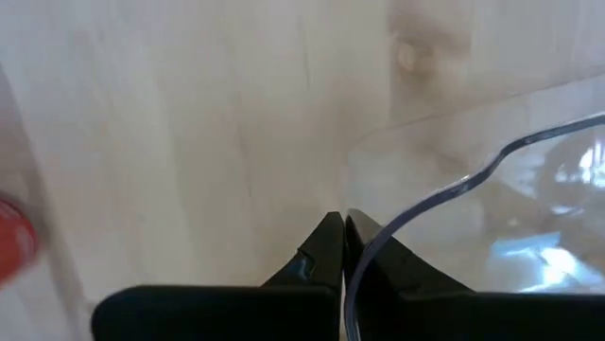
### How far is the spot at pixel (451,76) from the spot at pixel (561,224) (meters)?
0.126 m

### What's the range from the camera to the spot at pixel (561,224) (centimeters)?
20.2 cm

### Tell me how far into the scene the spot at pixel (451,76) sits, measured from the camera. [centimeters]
17.9 cm

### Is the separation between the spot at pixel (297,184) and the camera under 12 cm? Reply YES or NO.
NO

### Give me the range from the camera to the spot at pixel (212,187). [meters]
0.203 m

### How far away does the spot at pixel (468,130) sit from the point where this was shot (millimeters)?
188 mm

